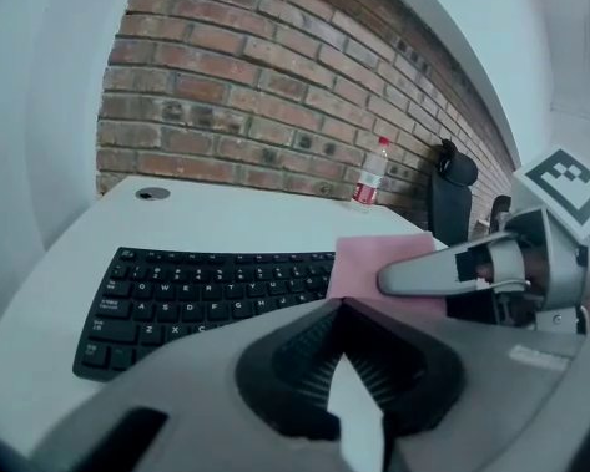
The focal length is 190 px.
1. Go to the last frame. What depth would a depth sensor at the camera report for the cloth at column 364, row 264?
157 millimeters
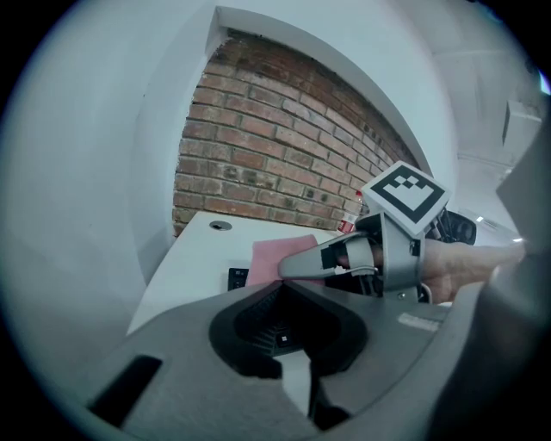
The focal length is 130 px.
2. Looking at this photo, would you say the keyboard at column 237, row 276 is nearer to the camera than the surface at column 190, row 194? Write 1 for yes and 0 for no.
1
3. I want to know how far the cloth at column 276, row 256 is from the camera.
168 millimeters
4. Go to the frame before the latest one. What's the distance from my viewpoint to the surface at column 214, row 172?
438 millimeters
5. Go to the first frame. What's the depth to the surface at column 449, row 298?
116 millimeters
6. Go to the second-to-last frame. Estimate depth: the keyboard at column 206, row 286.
165 millimeters
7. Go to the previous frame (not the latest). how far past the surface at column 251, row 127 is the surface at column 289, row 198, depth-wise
87 millimeters
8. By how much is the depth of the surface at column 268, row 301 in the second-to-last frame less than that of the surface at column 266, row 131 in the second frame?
228 millimeters
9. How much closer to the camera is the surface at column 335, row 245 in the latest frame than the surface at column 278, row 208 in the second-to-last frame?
307 millimeters
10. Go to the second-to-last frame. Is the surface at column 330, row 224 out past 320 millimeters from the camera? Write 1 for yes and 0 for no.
1
